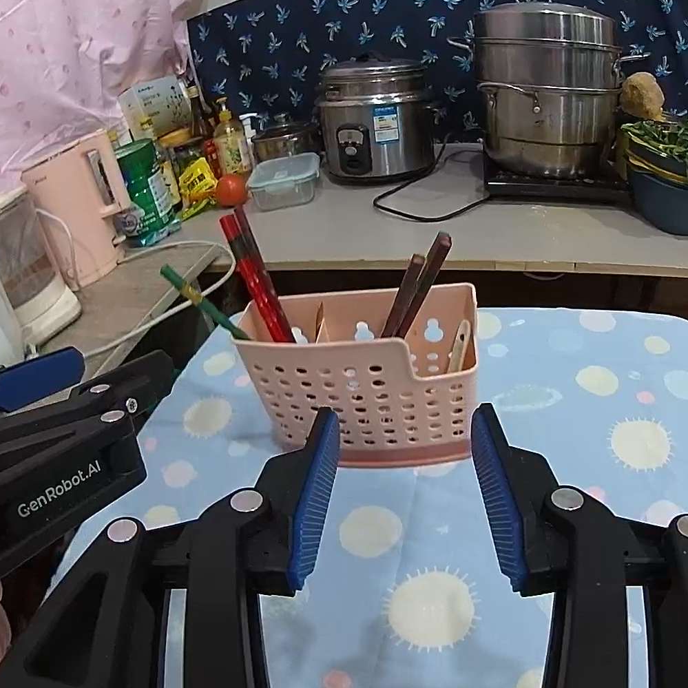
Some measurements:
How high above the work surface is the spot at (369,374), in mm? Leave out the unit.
113
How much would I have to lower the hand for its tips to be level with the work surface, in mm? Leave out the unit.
216
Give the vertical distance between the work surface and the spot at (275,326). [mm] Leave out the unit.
125
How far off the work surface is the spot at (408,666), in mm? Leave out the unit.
0
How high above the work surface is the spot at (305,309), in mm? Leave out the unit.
130
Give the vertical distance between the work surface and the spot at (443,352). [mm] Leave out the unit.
79
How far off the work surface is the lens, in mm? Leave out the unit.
320
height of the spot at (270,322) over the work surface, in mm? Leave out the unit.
130
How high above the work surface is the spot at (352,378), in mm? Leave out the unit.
110
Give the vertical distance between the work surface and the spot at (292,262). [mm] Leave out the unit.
38
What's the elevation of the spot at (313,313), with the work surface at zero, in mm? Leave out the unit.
125
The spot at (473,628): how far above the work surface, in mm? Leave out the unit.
0
